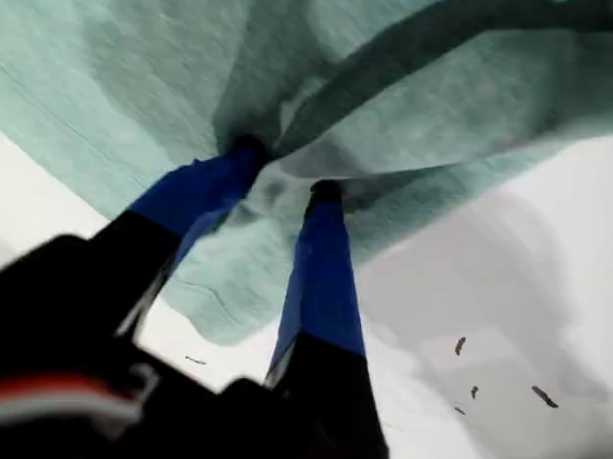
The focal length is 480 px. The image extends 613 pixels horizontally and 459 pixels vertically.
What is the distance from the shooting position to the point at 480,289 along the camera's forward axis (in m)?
0.163

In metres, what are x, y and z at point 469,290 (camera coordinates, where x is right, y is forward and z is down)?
(0.056, 0.165, 0.021)

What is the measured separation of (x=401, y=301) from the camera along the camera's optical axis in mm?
177

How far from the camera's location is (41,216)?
205 mm

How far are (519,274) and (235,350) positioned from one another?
0.459 feet

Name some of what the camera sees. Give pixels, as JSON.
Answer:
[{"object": "tshirt", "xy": [433, 113]}]

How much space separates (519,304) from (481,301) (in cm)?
1.2

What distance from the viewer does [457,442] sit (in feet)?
0.784

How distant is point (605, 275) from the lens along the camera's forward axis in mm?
141

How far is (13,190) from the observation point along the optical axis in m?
0.199

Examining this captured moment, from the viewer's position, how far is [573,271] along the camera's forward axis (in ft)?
0.475

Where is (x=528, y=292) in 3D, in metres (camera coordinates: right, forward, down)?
(0.072, 0.157, 0.021)

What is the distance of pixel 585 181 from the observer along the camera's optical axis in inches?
4.99
